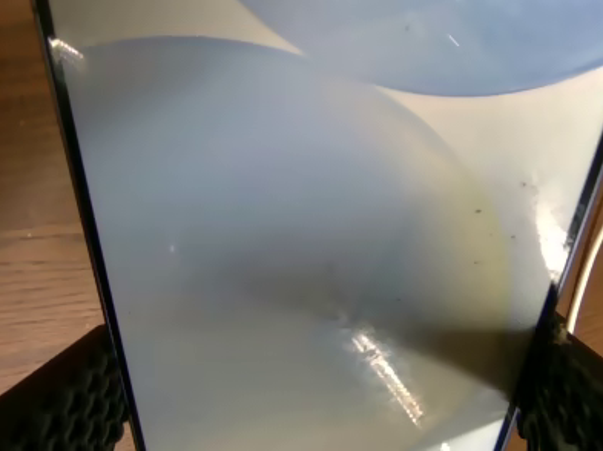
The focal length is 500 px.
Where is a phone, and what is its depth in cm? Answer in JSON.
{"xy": [341, 66], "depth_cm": 6.2}
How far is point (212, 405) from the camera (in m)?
0.09
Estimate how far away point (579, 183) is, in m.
0.07
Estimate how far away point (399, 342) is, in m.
0.08
